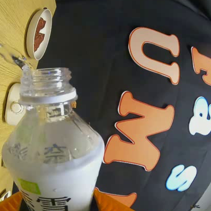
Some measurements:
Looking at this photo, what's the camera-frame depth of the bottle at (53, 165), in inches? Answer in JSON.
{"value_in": 2.9}

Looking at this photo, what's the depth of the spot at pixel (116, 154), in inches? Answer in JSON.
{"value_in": 28.7}

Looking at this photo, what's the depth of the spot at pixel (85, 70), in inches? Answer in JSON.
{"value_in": 29.3}

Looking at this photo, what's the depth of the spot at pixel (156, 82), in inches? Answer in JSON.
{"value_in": 32.4}

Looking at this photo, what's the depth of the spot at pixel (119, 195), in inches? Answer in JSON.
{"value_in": 29.0}

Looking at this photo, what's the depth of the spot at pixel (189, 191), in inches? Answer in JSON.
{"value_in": 35.2}

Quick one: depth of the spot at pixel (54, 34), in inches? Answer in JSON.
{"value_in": 29.1}

